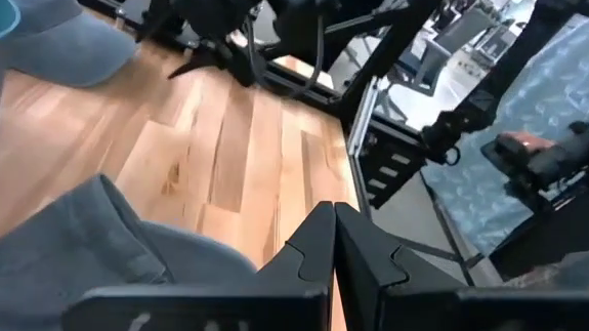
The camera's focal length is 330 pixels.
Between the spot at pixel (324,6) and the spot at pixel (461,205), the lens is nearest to the spot at pixel (324,6).
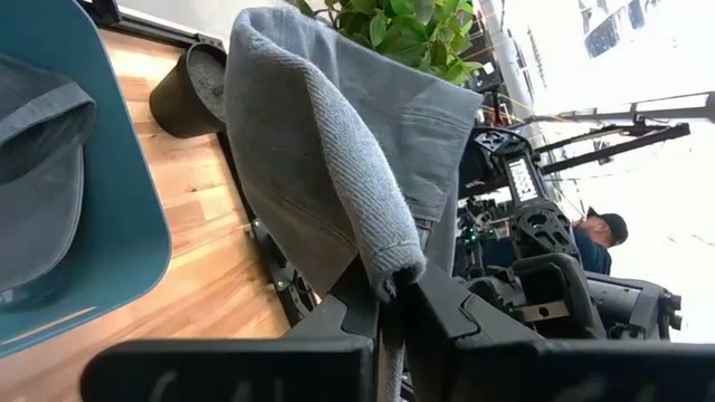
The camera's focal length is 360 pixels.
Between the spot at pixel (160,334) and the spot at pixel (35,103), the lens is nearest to the spot at pixel (35,103).
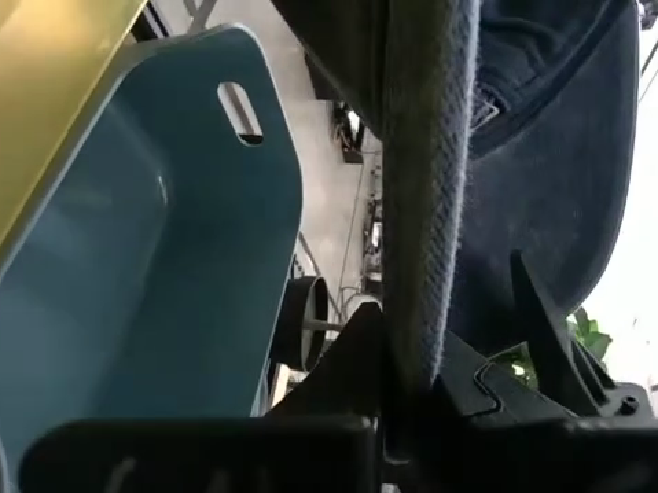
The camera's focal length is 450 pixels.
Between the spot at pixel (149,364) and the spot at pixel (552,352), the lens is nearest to the spot at pixel (552,352).
